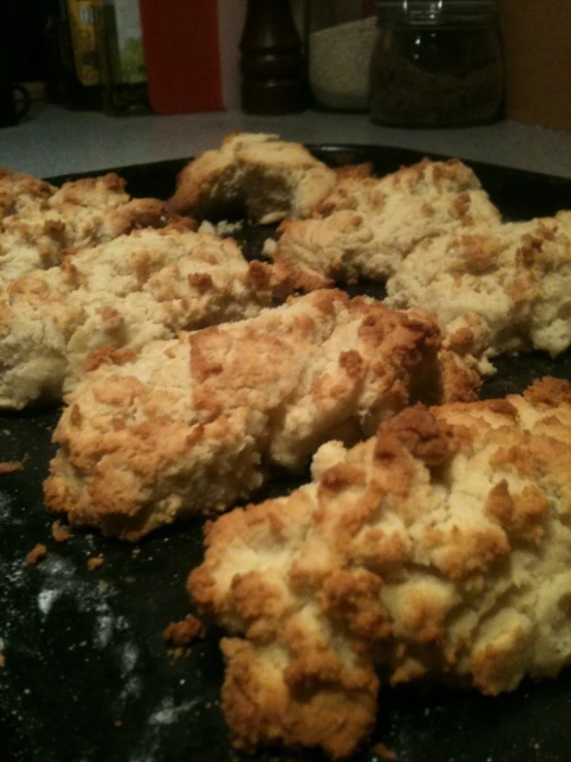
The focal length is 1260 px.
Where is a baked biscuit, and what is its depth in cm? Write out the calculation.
Location: (237, 408)
Opposite edges: (45, 483), (438, 331)
Size in pixels = sqrt((438 - 45)**2 + (483 - 331)**2) = 421 px
True size ~ 9.0 cm
Distance from the camera = focal length * true size / size in pixels = 1260 * 9.0 / 421 = 26.9 cm
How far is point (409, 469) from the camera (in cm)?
23.5
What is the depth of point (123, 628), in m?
0.241
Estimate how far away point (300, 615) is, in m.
0.222
